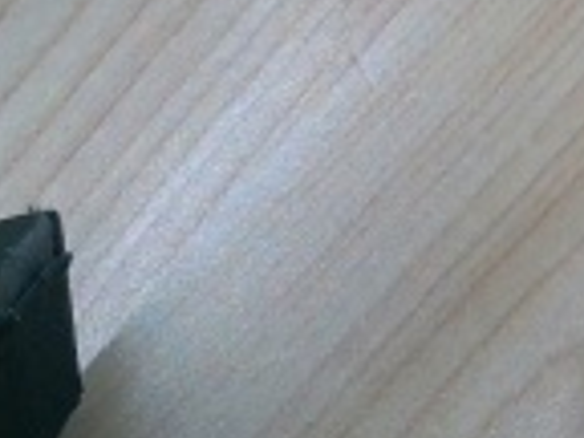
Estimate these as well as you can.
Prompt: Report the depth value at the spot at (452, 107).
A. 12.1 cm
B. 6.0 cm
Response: A. 12.1 cm

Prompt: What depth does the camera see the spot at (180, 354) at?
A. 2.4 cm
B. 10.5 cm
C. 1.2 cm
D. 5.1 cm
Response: B. 10.5 cm

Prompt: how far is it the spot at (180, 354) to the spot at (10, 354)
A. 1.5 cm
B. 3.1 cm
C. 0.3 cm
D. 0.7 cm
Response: B. 3.1 cm

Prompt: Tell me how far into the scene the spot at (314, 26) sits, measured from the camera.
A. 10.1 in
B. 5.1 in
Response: B. 5.1 in

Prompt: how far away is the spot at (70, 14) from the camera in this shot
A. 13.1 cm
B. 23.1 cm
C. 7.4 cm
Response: A. 13.1 cm

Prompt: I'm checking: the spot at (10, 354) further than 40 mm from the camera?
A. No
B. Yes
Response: B. Yes

